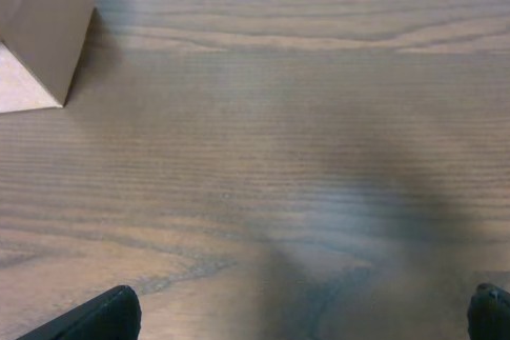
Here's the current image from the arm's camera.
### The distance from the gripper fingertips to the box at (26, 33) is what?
About 26.2 cm.

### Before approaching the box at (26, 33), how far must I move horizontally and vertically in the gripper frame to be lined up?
Left: 18.3 cm and up: 7.2 cm.

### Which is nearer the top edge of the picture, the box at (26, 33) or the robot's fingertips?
The box at (26, 33).

